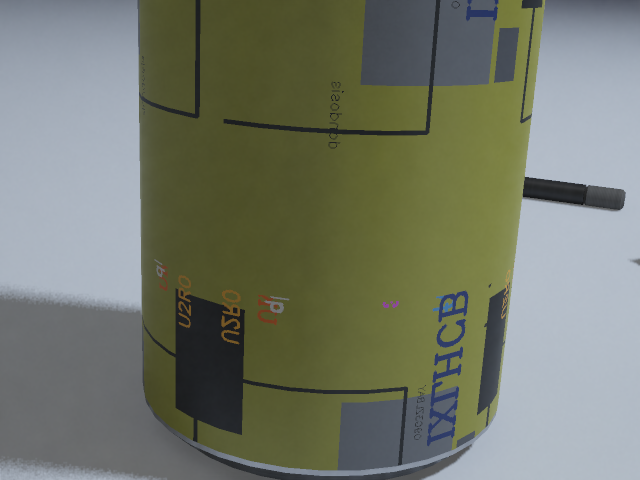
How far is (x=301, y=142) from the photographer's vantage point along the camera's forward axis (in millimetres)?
123

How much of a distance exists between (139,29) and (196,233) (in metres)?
0.035

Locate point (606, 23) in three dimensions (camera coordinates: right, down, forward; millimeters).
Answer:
(507, -383, 1587)

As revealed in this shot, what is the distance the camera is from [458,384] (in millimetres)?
142

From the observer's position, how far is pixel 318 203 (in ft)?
0.412

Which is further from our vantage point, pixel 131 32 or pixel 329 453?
pixel 131 32

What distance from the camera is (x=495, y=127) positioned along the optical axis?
0.432 feet

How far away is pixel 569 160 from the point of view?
1.319 ft

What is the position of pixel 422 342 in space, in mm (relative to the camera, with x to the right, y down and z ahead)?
(15, 15, 135)

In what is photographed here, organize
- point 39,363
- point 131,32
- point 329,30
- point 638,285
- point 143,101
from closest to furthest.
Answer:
point 329,30
point 143,101
point 39,363
point 638,285
point 131,32

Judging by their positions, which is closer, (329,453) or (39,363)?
(329,453)

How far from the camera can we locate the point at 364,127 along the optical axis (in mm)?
122

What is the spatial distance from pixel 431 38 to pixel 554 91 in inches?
21.34

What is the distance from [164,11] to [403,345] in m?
0.060

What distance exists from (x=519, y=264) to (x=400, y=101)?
0.144 meters

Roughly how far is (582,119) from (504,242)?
15.79 inches

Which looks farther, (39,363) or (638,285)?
(638,285)

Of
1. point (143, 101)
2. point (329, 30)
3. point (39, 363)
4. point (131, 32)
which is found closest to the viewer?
point (329, 30)

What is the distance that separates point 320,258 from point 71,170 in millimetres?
234

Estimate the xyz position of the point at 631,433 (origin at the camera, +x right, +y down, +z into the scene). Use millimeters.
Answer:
(57, 35, 164)

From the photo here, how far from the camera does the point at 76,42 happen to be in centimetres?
81.3

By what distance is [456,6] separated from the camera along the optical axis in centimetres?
12.1

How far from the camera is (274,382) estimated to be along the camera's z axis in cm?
13.4
